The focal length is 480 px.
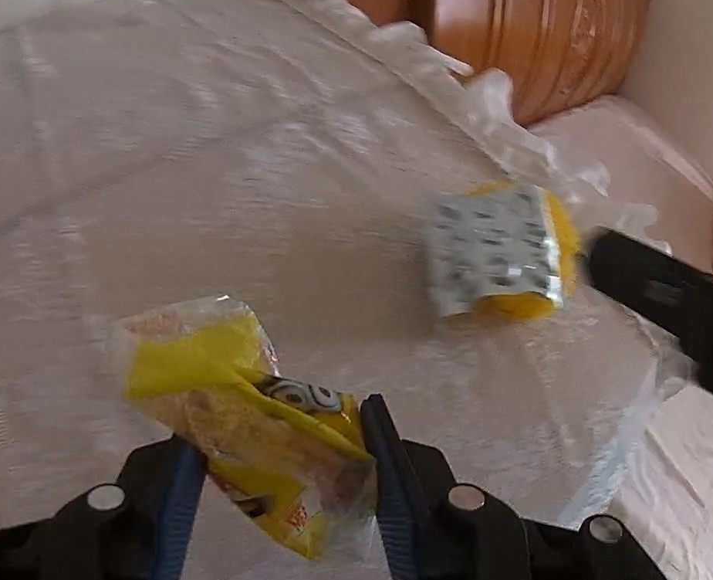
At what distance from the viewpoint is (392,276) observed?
25.6 cm

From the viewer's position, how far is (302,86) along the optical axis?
13.28 inches

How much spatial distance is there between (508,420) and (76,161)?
0.927ft

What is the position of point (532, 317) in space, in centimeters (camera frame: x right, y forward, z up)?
(10.3, 26.5, -1.6)

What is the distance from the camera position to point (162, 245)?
0.744 ft

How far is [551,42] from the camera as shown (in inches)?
31.51

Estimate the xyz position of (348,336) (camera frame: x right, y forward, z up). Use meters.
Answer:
(-0.004, 0.229, -0.022)

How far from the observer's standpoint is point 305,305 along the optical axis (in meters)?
0.231

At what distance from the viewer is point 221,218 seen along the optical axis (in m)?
0.247

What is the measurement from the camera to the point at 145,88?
11.62 inches

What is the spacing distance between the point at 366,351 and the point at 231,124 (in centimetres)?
17.4

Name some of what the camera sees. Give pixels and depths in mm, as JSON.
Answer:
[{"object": "yellow wrapper", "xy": [246, 413], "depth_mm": 92}]

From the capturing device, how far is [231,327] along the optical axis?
104 mm

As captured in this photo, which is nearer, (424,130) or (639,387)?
(639,387)

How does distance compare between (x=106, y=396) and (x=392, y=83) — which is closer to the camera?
(x=106, y=396)

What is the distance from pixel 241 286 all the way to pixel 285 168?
91mm

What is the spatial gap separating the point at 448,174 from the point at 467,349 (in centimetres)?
13.7

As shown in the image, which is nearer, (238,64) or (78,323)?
(78,323)
